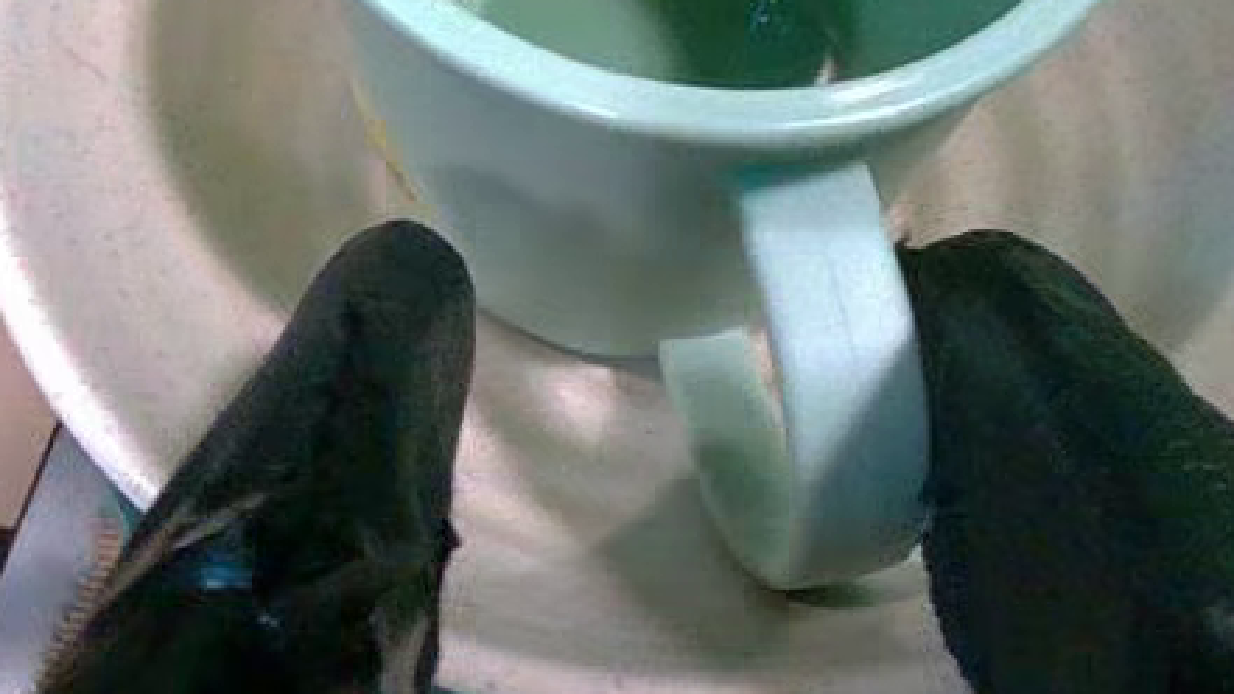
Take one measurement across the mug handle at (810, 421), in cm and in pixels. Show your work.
Real size ≈ 3.3 cm
Opposite edges: (743, 196), (858, 580)
Size in the image = √((858 − 743)² + (580 − 196)²) = 401 px
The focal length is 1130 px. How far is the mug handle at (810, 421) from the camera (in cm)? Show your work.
Distance from the camera = focal length × real size / size in the image = 1130 × 3.3 / 401 = 9.3 cm
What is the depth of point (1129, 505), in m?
0.063
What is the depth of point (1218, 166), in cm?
13.1
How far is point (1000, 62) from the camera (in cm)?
8.5
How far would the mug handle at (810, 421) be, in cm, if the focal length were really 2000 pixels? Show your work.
Distance from the camera = focal length × real size / size in the image = 2000 × 3.3 / 401 = 16.5 cm
